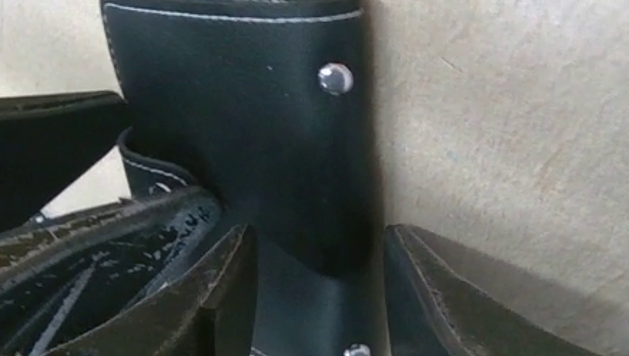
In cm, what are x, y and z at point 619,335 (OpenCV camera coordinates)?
(6.0, 3.1, 12.2)

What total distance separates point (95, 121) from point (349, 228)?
84 millimetres

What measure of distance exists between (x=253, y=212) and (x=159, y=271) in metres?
0.029

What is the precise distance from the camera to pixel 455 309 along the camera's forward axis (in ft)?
0.302

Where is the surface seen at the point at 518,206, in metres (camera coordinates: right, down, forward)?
(0.041, 0.006, 0.126)

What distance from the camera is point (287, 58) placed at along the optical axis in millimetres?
130

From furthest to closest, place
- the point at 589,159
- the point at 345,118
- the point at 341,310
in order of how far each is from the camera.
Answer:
the point at 341,310
the point at 345,118
the point at 589,159

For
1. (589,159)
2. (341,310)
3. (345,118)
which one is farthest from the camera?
(341,310)

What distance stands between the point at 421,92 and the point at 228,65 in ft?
0.144

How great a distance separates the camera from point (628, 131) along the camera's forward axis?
106 mm

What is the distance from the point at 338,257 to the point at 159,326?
2.68 inches

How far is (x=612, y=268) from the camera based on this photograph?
11.8 cm

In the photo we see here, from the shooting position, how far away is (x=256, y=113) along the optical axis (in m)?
0.143

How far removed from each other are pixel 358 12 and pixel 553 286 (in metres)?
0.069

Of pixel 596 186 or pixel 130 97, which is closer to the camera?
pixel 596 186

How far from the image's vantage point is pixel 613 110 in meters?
0.106

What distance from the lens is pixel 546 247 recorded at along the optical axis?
125 millimetres

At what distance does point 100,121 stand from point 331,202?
80mm

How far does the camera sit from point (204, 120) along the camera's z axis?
0.510 feet

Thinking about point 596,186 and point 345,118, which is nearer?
point 596,186

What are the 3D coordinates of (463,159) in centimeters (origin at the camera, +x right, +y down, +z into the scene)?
(3.1, -0.4, 13.0)

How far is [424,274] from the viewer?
109 millimetres

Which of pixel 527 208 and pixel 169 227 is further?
pixel 169 227
